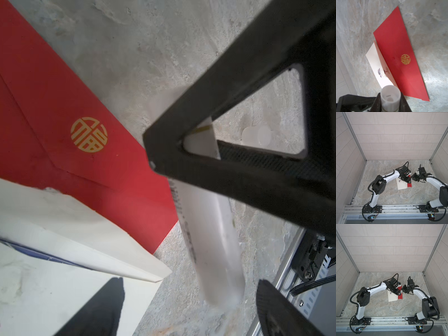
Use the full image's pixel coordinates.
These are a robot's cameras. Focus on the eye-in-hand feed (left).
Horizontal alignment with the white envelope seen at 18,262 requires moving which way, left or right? Left!
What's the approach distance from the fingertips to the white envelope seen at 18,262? Approximately 3 centimeters.
